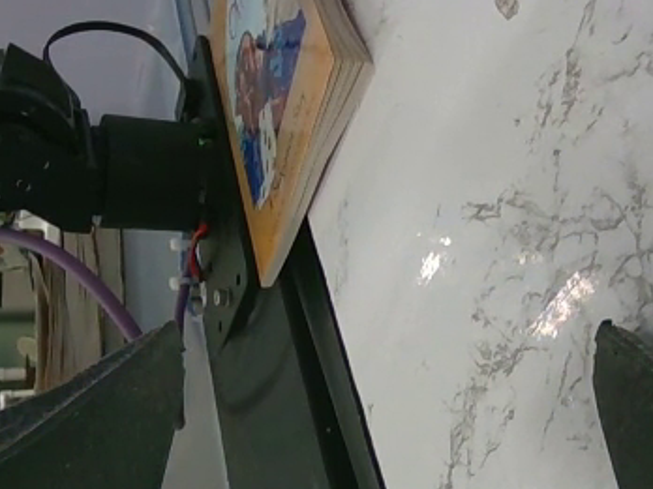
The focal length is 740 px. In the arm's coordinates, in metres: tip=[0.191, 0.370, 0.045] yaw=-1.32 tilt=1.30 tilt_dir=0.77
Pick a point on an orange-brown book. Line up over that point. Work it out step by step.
Orange-brown book: at (291, 53)
Going straight down, the gripper lands at: (552, 340)
Gap right in the picture ≈ -0.143 m
Gap up in the picture ≈ 0.117 m
Picture right, in the arm's axes = (cos(yaw), sin(yaw)) = (cos(-1.32), sin(-1.32)) = (0.248, -0.969)
Picture up, in the arm's axes = (-sin(yaw), cos(yaw)) = (0.969, 0.248)
Move = gap right × picture right + gap up × picture up = -0.143 × (0.248, -0.969) + 0.117 × (0.969, 0.248) = (0.078, 0.168) m
Goal = tip + move = (0.191, 0.370) + (0.078, 0.168) = (0.269, 0.538) m
Distance to move = √(0.078² + 0.168²) = 0.185 m
Lined up before the move (within 0.02 m)? 0.185 ≥ 0.02, so no
